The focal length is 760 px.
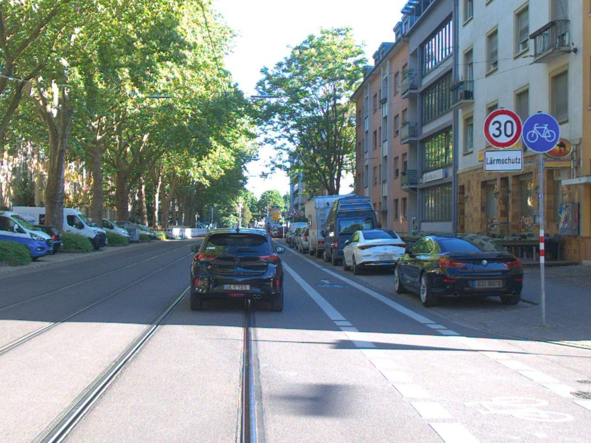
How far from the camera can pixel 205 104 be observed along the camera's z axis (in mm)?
56675

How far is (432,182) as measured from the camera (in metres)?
44.3

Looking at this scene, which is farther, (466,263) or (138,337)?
(466,263)

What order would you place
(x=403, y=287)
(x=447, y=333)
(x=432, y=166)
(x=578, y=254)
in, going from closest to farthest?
(x=447, y=333), (x=403, y=287), (x=578, y=254), (x=432, y=166)

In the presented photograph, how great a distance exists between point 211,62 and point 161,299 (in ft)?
135

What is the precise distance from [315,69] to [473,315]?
5549cm

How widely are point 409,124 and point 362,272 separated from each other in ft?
78.7

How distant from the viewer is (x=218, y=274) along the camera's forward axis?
1289 cm

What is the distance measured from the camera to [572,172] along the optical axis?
2590cm

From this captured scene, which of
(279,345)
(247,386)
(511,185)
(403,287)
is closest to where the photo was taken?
(247,386)

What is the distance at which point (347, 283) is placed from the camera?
67.9 ft

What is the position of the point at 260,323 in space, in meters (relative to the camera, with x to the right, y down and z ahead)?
(-0.56, 1.54, 12.10)

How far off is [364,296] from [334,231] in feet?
48.4

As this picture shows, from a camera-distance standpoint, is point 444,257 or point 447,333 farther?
point 444,257

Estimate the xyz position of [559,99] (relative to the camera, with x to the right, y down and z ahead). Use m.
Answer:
(9.41, -4.14, 27.67)

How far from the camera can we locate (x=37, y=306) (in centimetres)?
1407

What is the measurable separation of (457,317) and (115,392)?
310 inches

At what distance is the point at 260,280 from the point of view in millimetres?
12957

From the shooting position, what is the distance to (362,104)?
70806 millimetres

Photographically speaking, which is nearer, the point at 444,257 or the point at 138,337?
the point at 138,337

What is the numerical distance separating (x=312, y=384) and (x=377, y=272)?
18690mm

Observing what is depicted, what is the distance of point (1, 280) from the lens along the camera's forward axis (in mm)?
20822

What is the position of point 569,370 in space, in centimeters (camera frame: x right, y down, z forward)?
(301, 156, 852)
